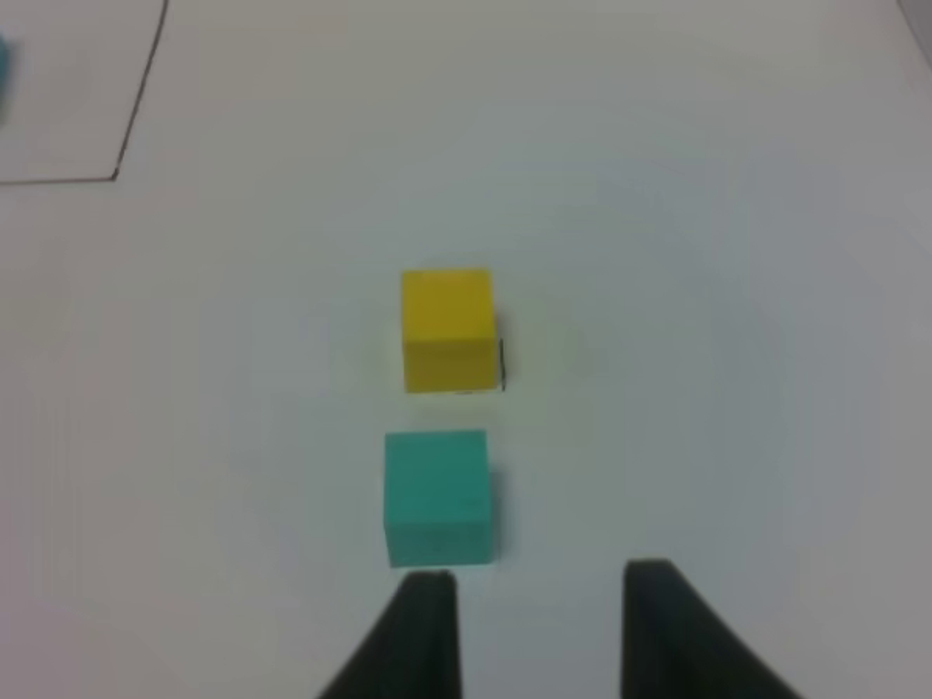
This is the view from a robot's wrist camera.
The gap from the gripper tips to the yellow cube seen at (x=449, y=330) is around 0.29 metres.
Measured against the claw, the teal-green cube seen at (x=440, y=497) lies left.
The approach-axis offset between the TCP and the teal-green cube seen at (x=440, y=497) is 0.21 metres.
